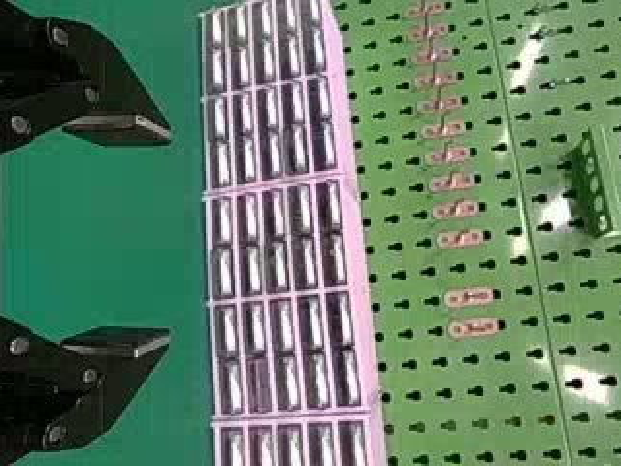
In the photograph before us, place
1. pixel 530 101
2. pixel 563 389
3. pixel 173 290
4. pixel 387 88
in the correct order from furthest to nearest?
1. pixel 387 88
2. pixel 530 101
3. pixel 563 389
4. pixel 173 290

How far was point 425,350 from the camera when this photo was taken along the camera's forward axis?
0.676 metres

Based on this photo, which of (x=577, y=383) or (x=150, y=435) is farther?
(x=577, y=383)

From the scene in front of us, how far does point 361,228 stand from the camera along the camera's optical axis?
28.82 inches

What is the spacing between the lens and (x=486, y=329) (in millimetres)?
655

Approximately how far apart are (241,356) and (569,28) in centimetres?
78.3

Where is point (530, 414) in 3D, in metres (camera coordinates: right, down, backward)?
(0.341, 0.282, -0.614)

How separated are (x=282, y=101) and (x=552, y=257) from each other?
50.0 centimetres

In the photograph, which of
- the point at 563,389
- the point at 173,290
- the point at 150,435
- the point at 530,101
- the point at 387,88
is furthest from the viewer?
the point at 387,88

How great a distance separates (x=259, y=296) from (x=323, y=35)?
1.349 ft

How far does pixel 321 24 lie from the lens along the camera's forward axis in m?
0.657

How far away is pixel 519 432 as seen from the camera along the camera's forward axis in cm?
61.4

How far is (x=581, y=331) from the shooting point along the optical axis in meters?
0.615

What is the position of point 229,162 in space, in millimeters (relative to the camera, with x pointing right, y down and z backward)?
(-123, -110, -663)

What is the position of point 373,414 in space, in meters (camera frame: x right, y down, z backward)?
(0.091, 0.261, -0.592)

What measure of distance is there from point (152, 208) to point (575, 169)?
2.138ft

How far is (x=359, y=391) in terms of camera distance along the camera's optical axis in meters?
0.554

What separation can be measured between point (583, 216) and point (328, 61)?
0.482 metres

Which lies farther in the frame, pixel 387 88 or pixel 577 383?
pixel 387 88

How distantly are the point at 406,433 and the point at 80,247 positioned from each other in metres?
0.543

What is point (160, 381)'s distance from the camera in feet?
1.677

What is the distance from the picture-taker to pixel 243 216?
639 millimetres

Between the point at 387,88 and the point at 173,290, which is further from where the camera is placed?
the point at 387,88
